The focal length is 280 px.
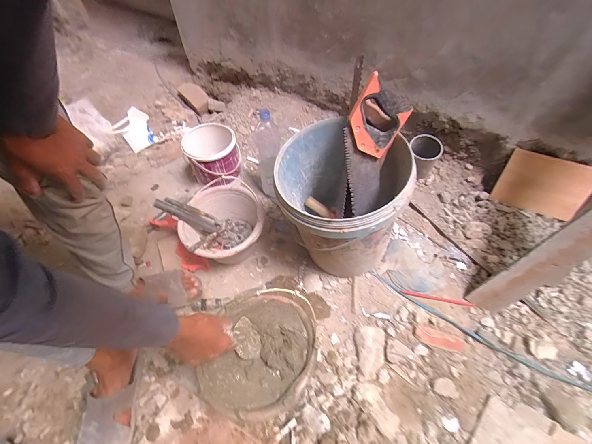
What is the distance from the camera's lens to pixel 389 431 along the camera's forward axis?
0.628m

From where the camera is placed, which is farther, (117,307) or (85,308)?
(117,307)

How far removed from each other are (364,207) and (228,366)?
49.1 cm

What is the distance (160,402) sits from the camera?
0.666 meters

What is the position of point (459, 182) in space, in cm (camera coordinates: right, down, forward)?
(66.6, -16.2, 112.4)

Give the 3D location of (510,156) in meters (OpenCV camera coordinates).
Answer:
(0.762, -0.231, 0.980)

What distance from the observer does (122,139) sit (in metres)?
1.312

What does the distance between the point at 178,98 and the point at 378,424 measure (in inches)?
68.42

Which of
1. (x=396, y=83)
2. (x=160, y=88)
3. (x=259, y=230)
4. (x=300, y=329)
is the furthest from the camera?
(x=160, y=88)

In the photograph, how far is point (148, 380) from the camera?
698 millimetres

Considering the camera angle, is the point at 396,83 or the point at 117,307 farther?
the point at 396,83

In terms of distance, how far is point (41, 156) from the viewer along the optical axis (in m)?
0.414

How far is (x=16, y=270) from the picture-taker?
0.909ft

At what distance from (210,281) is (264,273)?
169mm

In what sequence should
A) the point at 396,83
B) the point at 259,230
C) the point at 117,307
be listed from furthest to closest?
1. the point at 396,83
2. the point at 259,230
3. the point at 117,307

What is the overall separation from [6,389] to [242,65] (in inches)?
56.82

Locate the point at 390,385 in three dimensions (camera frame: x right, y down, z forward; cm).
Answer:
(24.2, 42.0, 71.2)

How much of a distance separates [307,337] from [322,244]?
0.708 ft

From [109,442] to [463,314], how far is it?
927mm

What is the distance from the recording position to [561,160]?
0.916 m

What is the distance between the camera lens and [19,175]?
1.368ft

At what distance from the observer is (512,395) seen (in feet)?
2.255

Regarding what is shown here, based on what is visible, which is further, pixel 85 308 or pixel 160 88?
pixel 160 88
